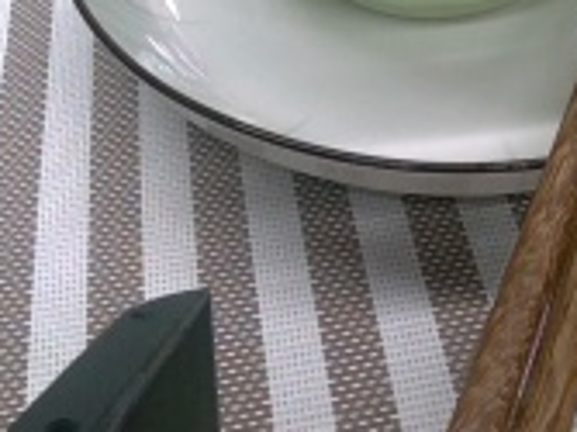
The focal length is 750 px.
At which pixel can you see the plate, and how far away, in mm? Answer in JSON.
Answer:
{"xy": [229, 53], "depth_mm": 187}

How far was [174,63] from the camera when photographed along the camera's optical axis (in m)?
0.18

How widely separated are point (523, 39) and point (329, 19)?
4.8 centimetres

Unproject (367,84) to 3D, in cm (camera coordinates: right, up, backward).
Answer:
(1.9, 3.0, -17.7)

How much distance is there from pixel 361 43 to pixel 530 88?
0.04 metres

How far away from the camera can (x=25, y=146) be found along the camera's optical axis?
0.19m

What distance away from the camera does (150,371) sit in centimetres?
7.4

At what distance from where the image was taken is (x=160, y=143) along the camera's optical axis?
0.18 metres

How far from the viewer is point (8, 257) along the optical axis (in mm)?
167

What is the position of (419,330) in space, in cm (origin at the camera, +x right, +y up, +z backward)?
(2.6, -2.2, -14.4)

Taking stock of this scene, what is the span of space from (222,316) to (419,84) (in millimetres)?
71

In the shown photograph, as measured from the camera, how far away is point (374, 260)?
15.5 centimetres

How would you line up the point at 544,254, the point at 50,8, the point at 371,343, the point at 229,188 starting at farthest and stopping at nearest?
the point at 50,8 > the point at 229,188 > the point at 371,343 > the point at 544,254

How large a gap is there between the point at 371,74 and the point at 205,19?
0.04 metres

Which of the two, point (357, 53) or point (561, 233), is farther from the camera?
point (357, 53)

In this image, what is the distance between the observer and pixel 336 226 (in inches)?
6.38

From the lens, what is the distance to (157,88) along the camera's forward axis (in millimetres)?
146

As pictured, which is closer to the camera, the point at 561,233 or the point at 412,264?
the point at 561,233
